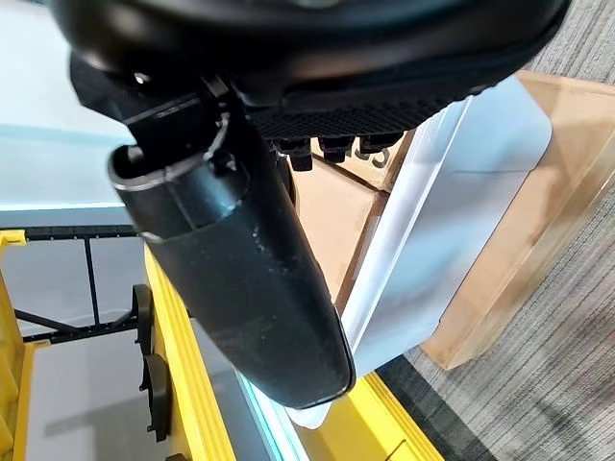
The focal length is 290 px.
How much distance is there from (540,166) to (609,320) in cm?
30.3

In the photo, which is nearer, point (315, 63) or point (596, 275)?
point (315, 63)

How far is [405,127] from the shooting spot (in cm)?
7.4

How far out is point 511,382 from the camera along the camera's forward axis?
2.085ft

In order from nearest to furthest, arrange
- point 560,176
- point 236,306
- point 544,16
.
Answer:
point 544,16 → point 236,306 → point 560,176

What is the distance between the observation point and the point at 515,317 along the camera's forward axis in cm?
62.6

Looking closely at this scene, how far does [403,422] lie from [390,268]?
53.1 cm

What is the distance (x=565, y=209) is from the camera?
45.5 centimetres

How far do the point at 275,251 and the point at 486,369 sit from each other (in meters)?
0.803

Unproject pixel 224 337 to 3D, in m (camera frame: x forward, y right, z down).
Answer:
(0.077, -0.022, 0.026)

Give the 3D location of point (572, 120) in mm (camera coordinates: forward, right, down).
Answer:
(438, 404, -182)

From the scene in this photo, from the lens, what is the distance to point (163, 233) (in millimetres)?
61

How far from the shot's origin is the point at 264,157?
0.216ft

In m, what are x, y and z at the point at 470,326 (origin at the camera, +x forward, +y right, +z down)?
(0.540, 0.304, 0.160)

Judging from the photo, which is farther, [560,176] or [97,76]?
[560,176]

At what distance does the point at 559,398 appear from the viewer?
1.852ft

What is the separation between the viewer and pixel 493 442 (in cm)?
67.0

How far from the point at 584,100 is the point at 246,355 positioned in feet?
1.956

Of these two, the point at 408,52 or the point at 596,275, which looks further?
the point at 596,275

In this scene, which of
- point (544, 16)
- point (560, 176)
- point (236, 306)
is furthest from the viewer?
point (560, 176)

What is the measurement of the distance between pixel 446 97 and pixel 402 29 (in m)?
0.020

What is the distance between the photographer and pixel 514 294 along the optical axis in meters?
0.537

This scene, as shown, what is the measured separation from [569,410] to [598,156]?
18.77 inches
